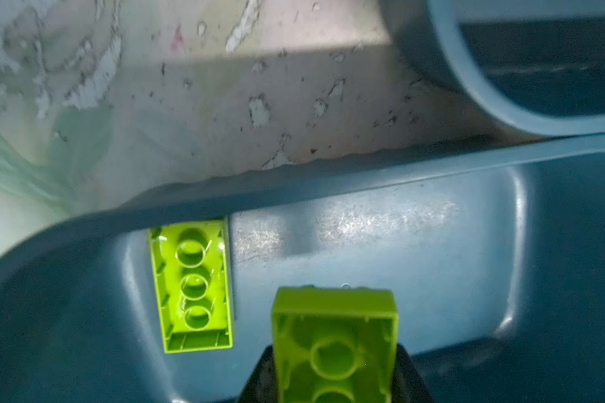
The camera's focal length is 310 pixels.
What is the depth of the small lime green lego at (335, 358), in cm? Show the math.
Actual size ≈ 2.9 cm
Opposite edges: (274, 358), (394, 358)
Apparent size = 394 − 274 = 120 px
Depth = focal length × actual size ÷ apparent size = 310 × 2.9 ÷ 120 = 7.5 cm
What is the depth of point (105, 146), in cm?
13.6
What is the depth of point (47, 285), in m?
0.101
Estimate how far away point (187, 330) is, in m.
0.151
